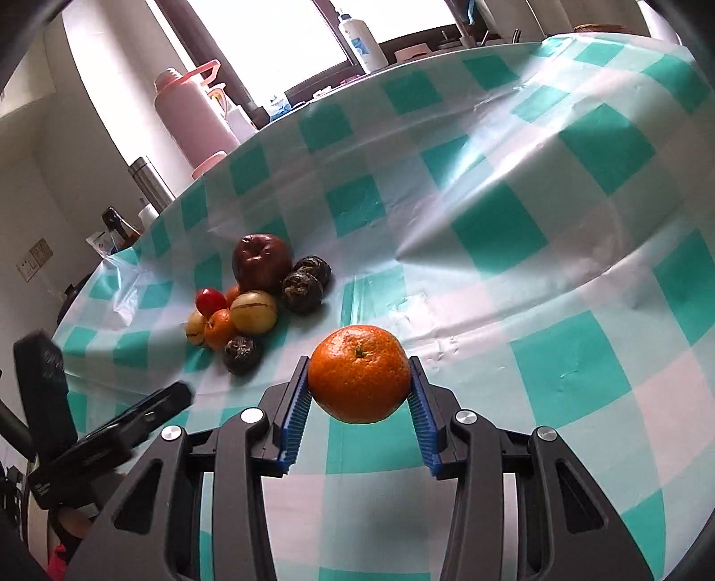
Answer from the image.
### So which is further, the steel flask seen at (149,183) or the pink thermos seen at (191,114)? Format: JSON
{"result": "steel flask"}

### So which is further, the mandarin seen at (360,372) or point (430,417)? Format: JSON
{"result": "mandarin seen at (360,372)"}

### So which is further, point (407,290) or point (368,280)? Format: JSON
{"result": "point (368,280)"}

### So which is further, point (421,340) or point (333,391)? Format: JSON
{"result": "point (421,340)"}

